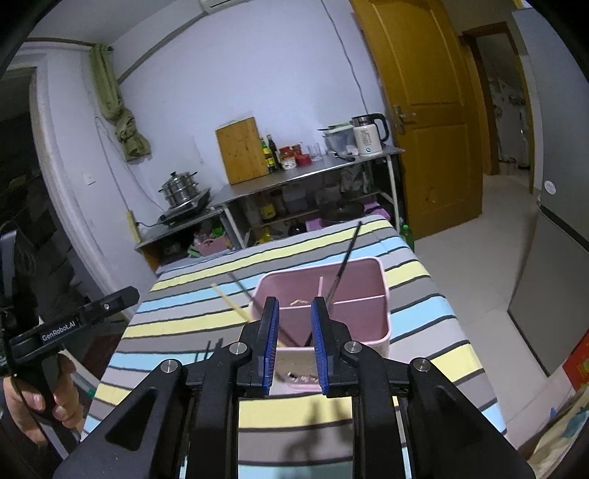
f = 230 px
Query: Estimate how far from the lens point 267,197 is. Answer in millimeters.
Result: Its depth is about 1595 millimeters.
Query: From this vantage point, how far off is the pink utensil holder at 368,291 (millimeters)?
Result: Around 266 millimeters.
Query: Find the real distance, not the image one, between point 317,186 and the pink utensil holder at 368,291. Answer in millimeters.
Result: 1446 millimeters or so.
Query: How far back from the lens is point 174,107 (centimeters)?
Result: The camera is 131.4 centimeters from point 174,107.
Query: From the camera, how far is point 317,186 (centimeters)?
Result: I'd say 162.1 centimeters.
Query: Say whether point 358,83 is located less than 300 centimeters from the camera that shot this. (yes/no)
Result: Yes.
